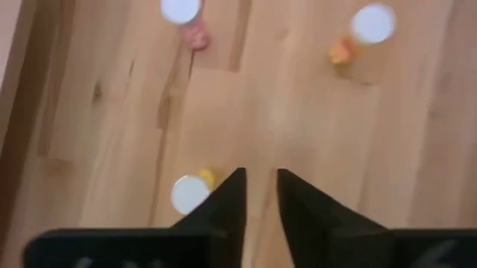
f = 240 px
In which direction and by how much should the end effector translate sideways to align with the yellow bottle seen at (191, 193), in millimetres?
Left 43 mm.

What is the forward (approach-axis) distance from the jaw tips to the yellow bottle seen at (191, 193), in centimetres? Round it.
~4 cm.

